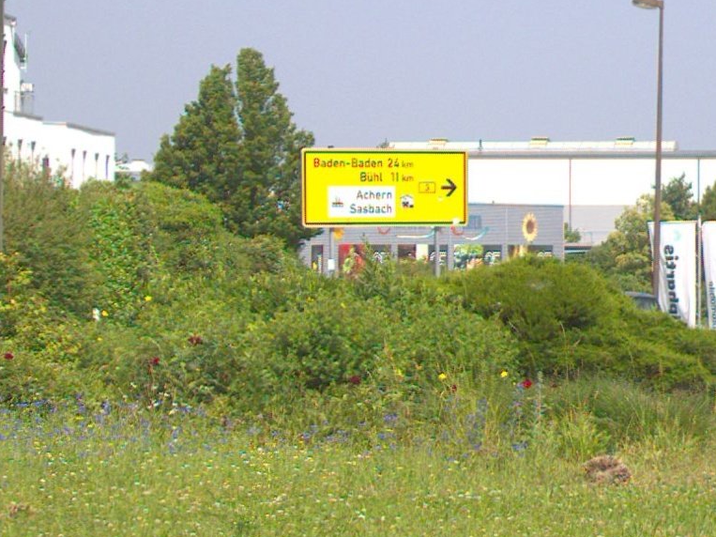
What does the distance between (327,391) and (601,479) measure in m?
2.59

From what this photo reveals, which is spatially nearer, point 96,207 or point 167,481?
point 167,481

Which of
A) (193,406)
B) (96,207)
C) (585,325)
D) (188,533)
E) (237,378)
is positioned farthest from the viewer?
(96,207)

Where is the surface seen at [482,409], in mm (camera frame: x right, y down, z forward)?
(619, 696, 15911)

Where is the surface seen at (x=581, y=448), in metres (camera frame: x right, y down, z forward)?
(1.11, 0.89, 16.00)

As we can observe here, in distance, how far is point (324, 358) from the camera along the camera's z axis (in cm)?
1798

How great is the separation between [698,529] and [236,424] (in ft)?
10.5

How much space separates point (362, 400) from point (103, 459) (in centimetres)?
307

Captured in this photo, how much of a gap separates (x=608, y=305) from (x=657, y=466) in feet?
30.1

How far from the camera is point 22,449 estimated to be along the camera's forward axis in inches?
563

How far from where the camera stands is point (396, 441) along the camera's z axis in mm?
16118

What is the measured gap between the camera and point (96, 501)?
44.9 ft

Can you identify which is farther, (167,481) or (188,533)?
(167,481)

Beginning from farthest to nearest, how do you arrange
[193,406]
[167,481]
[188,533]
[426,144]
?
1. [426,144]
2. [193,406]
3. [167,481]
4. [188,533]

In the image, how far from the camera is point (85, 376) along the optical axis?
17065 mm

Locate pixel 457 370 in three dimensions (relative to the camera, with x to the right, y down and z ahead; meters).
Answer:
(0.58, 0.59, 18.71)

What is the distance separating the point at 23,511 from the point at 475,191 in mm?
33685

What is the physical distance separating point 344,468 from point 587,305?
10.6 m

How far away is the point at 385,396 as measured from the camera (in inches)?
664

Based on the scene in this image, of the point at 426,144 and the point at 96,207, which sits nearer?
the point at 426,144

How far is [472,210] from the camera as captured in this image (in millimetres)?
46532

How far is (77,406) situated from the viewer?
53.1 feet

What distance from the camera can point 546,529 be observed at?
13.2 m
